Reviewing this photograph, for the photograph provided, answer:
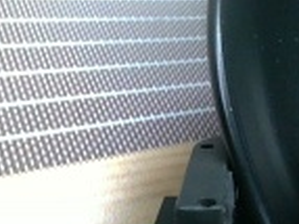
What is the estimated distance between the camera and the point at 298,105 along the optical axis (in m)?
0.13

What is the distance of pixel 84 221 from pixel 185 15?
0.11 meters

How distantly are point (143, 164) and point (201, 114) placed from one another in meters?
0.04

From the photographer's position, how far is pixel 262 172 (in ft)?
0.31

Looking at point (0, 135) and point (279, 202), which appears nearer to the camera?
point (279, 202)

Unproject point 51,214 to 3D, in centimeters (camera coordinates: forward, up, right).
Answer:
(13.5, -2.9, -2.7)

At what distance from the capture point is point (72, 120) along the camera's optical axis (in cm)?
15.7

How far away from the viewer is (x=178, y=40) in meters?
0.20

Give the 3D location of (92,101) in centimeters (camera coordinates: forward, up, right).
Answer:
(16.4, 0.3, -1.8)

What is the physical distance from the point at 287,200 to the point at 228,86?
0.03 m

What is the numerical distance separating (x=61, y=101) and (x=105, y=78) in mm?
19

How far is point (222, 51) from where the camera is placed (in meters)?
0.11

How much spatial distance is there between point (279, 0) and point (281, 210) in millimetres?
88

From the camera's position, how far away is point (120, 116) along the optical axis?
0.16 meters

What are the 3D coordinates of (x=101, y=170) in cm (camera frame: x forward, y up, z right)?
(14.7, -1.9, -1.4)

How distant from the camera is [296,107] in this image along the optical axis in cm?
13.2

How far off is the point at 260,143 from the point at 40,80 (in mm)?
87

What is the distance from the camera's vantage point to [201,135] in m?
0.17

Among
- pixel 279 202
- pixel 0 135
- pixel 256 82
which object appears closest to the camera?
pixel 279 202

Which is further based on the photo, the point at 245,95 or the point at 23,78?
the point at 23,78

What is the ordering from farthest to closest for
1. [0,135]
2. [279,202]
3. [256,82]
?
[0,135] → [256,82] → [279,202]

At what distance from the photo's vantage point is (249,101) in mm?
112

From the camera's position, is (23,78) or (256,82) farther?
(23,78)
